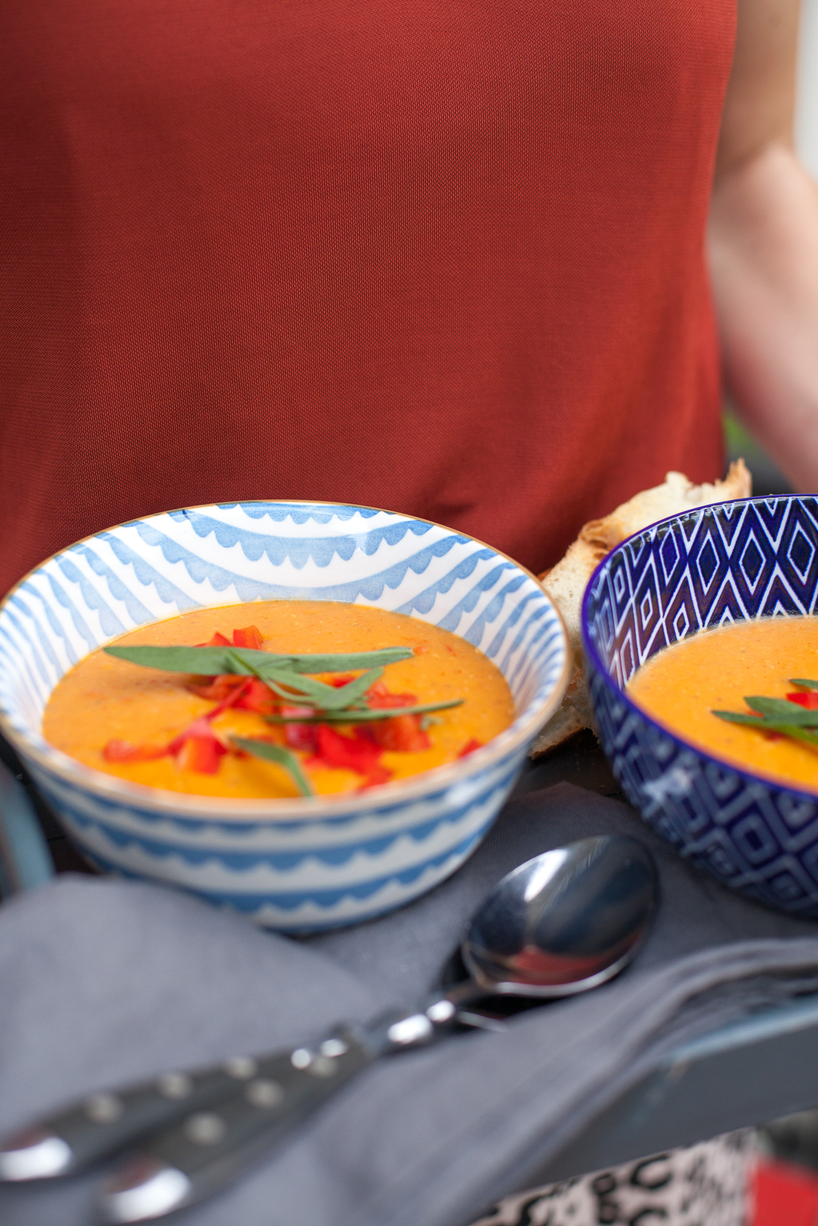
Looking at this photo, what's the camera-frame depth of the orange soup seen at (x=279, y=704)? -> About 353 millimetres
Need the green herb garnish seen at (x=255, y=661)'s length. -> About 74 millimetres
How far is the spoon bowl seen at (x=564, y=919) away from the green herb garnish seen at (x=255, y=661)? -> About 98 millimetres
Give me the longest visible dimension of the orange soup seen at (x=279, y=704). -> About 112 millimetres
